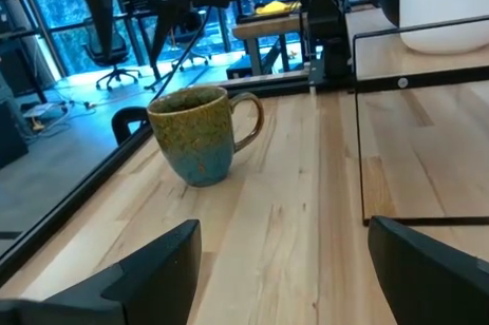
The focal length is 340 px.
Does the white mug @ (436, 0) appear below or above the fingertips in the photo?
The white mug @ (436, 0) appears above the fingertips in the photo.
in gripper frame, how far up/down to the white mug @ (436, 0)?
Move 9.4 cm up.
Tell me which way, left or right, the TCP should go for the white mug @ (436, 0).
The white mug @ (436, 0)? right.
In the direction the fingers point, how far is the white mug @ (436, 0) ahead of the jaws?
Approx. 21.2 cm.
